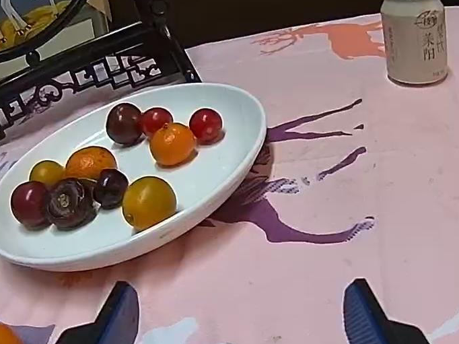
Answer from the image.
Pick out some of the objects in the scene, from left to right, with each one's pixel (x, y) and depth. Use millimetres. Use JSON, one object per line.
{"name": "dark red cherry", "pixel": [28, 199], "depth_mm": 301}
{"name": "orange fruit", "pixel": [48, 173], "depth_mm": 334}
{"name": "orange fruit", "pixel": [87, 162], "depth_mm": 324}
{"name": "orange fruit", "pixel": [148, 201], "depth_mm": 261}
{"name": "orange fruit", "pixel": [173, 144], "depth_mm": 334}

